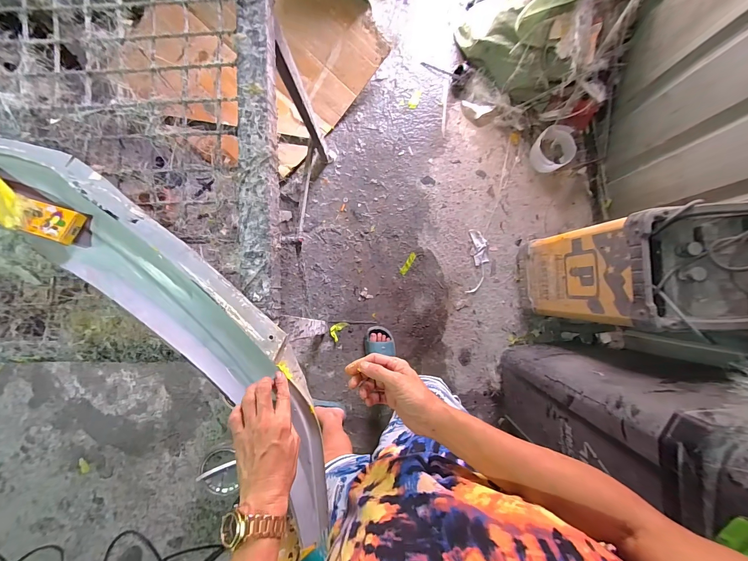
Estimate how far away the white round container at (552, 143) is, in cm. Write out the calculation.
Edge pixels: (552, 124), (552, 172)
Physical span ≈ 19.3 cm
Span in pixels = 172 − 124 = 48 px
Focal length ≈ 320 px
Depth = focal length × physical span ÷ span in pixels = 320 × 19.3 ÷ 48 = 128.7 cm
